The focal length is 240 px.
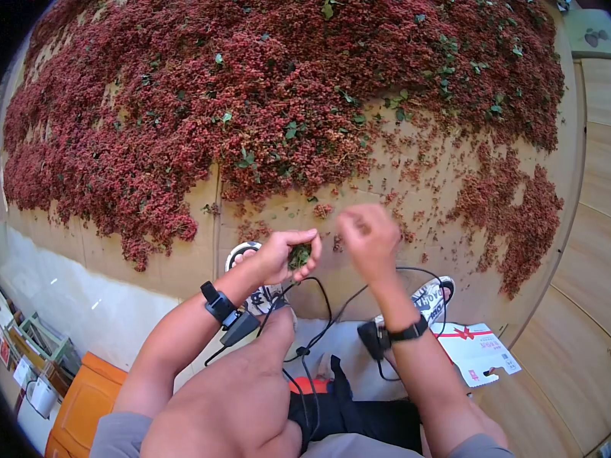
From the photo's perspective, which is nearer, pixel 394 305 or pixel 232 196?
pixel 394 305

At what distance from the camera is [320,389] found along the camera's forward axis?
0.476m

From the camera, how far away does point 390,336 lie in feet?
1.041

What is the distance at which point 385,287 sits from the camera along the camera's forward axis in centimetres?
32.6

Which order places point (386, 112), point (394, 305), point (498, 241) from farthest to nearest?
point (498, 241) → point (386, 112) → point (394, 305)

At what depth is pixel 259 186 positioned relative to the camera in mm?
449

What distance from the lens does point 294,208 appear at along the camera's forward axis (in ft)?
1.600

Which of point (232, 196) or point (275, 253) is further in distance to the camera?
point (232, 196)

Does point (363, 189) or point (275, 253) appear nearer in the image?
point (275, 253)

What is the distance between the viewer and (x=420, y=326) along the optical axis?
30.2cm

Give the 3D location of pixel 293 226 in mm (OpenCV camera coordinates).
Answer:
(-25, -5, 497)

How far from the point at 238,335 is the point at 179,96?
46.2 centimetres

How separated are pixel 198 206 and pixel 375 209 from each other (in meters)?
0.359

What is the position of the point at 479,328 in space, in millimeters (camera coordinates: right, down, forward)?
(645, 371, 641)

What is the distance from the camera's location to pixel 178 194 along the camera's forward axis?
45.2 cm

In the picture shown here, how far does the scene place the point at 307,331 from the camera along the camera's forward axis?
0.590 metres

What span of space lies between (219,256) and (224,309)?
0.196 metres

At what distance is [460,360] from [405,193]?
0.488 m

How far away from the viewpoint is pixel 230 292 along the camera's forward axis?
0.337m

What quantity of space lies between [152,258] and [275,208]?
35.2 cm

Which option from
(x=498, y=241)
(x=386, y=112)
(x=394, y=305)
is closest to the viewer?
(x=394, y=305)

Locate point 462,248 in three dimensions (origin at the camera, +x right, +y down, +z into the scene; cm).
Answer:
(43.0, 5.1, 54.0)

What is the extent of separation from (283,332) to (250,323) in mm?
129
